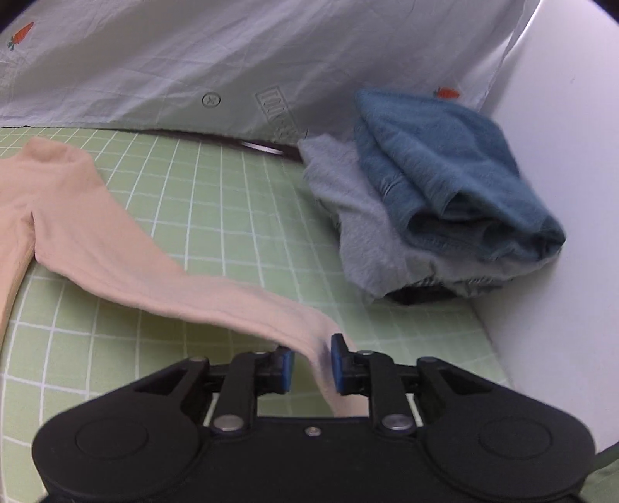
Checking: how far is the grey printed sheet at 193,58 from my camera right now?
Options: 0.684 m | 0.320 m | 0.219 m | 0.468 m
0.320 m
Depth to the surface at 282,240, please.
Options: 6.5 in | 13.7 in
13.7 in
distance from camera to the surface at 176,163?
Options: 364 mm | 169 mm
364 mm
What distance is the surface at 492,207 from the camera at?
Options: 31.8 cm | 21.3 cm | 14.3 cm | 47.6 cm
21.3 cm
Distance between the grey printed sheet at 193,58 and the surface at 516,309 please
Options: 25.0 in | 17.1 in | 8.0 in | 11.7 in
25.0 in
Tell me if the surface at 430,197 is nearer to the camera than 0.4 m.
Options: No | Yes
Yes
